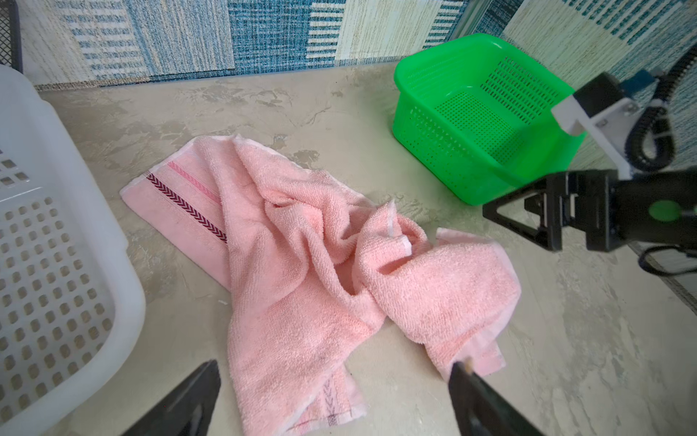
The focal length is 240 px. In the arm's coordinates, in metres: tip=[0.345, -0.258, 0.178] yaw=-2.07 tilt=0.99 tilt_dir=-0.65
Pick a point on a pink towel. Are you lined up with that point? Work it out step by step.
Pink towel: pixel (320, 262)
Spot straight below the gripper: (297, 354)
Gap right in the image: about 0.015 m
Gap up in the image: about 0.072 m
Image right, in the arm's axes = (cos(yaw), sin(yaw)) = (cos(-2.07), sin(-2.07)) = (-0.479, -0.878)
Image up, in the arm's axes = (-sin(yaw), cos(yaw)) = (0.878, -0.479)
Move = gap right * image right + gap up * image up = 0.015 * (-0.479, -0.878) + 0.072 * (0.878, -0.479) = (0.056, -0.048) m
Target = tip + move = (0.345, -0.258) + (0.056, -0.048) = (0.401, -0.306) m
Distance to move = sqrt(0.056^2 + (-0.048)^2) = 0.074 m
Lined up (within 0.02 m)? 0.074 >= 0.02, so no
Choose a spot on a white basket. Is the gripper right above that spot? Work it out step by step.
White basket: pixel (71, 291)
Spot straight below the gripper: (297, 354)
Gap right in the image: about -0.204 m
Gap up in the image: about 0.048 m
Image right, in the arm's axes = (cos(yaw), sin(yaw)) = (cos(-2.07), sin(-2.07)) = (-0.479, -0.878)
Image up, in the arm's axes = (-sin(yaw), cos(yaw)) = (0.878, -0.479)
Move = gap right * image right + gap up * image up = -0.204 * (-0.479, -0.878) + 0.048 * (0.878, -0.479) = (0.140, 0.156) m
Target = tip + move = (0.345, -0.258) + (0.140, 0.156) = (0.485, -0.102) m
Distance to move = sqrt(0.140^2 + 0.156^2) = 0.210 m
Lined up (within 0.02 m)? 0.210 >= 0.02, so no
